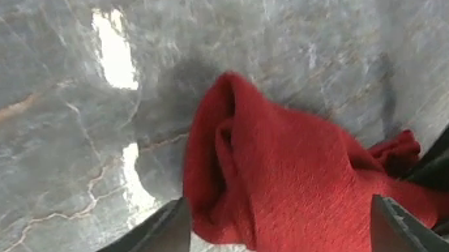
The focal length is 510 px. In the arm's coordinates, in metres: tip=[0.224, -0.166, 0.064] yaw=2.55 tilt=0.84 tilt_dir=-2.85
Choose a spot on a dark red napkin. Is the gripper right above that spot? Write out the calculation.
Dark red napkin: at (279, 183)
Spot straight below the gripper: (230, 184)
Error right in the image: about 0.014 m
Error up in the image: about -0.001 m
Image right, in the arm's axes = (cos(yaw), sin(yaw)) = (cos(2.55), sin(2.55)) = (-0.830, 0.558)
Image up, in the arm's axes = (-sin(yaw), cos(yaw)) = (-0.558, -0.830)
Move = error right * image right + error up * image up = 0.014 * (-0.830, 0.558) + (-0.001) * (-0.558, -0.830) = (-0.011, 0.009) m
Target = tip + move = (0.224, -0.166) + (-0.011, 0.009) = (0.213, -0.157) m
Distance to move = sqrt((-0.011)^2 + 0.009^2) = 0.014 m
Lined up (within 0.02 m)? 0.014 < 0.02, so yes
